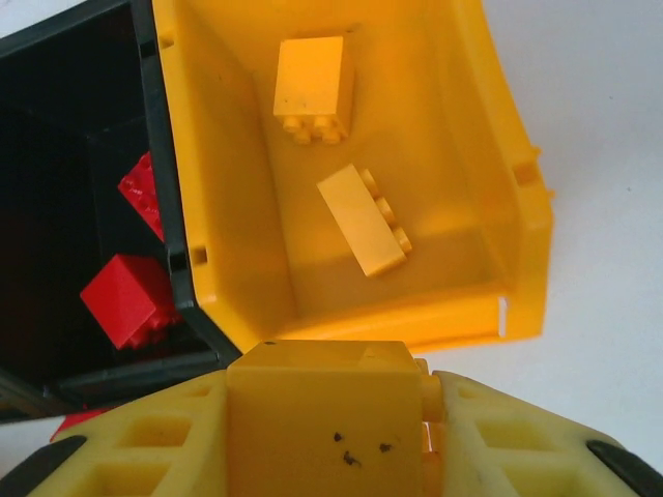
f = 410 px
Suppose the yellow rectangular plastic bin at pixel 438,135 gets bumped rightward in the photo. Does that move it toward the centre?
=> No
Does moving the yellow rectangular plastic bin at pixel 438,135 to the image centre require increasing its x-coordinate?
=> No
